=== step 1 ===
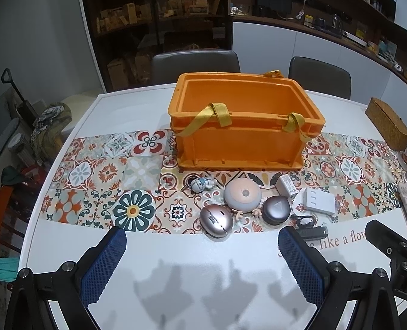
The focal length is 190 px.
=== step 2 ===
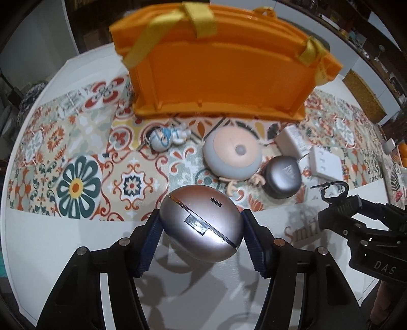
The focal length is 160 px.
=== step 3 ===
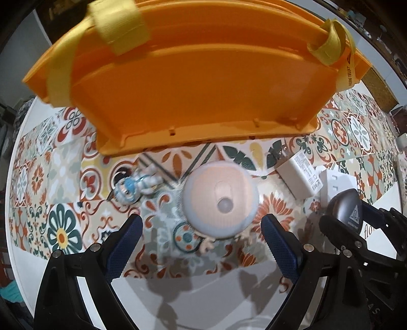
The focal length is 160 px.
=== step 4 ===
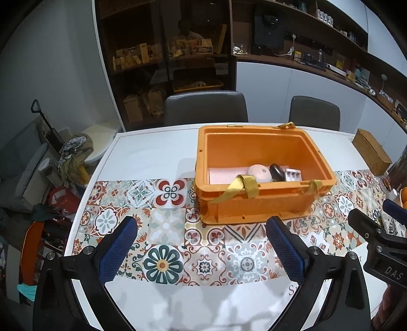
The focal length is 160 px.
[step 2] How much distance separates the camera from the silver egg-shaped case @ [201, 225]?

about 8.8 cm

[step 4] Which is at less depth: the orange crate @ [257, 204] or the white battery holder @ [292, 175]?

the orange crate

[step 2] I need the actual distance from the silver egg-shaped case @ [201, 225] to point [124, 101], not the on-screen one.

about 24.9 cm

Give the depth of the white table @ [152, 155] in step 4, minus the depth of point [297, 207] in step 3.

38.3 cm

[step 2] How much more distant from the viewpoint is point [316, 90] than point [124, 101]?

about 8.2 cm

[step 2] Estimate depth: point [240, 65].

about 14.5 cm

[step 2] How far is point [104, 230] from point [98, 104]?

about 22.3 cm

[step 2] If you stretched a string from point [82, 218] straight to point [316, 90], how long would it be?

about 58.8 cm

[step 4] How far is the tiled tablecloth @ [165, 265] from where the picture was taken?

about 29.4 cm

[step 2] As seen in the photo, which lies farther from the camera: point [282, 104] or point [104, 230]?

point [282, 104]

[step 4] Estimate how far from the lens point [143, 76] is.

about 129.6 cm

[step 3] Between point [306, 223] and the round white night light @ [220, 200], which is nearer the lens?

the round white night light @ [220, 200]

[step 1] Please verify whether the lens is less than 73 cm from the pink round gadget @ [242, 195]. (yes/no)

yes

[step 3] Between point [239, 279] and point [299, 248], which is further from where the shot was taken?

point [239, 279]

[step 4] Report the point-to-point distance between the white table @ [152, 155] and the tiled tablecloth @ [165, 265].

about 37.1 cm

